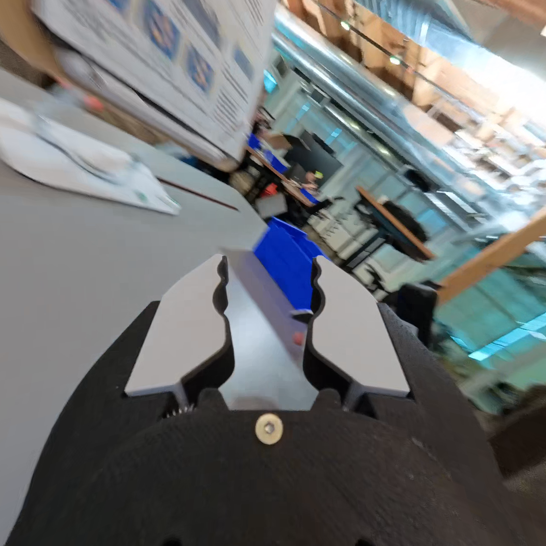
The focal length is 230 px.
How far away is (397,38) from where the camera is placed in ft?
12.39

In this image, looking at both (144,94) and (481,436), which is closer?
(481,436)

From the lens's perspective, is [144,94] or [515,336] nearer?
[144,94]

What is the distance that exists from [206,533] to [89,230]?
0.32m

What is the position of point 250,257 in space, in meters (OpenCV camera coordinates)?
(-0.055, -0.038, 0.555)

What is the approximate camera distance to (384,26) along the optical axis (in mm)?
3801

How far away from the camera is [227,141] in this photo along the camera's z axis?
0.39 meters

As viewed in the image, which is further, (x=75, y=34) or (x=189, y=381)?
(x=75, y=34)

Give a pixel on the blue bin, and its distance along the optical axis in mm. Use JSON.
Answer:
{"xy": [285, 260], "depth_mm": 535}

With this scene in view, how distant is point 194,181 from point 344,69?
564.0 cm

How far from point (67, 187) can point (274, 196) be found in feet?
10.99

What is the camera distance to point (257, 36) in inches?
14.26

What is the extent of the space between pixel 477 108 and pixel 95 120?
516.2 centimetres

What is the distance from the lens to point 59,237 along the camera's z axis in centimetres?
23.7

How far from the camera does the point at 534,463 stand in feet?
0.74

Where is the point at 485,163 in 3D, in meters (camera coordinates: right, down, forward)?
(3.522, -1.814, 3.800)

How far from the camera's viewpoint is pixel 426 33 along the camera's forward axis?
2.17m

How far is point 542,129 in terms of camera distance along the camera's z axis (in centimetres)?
207.6
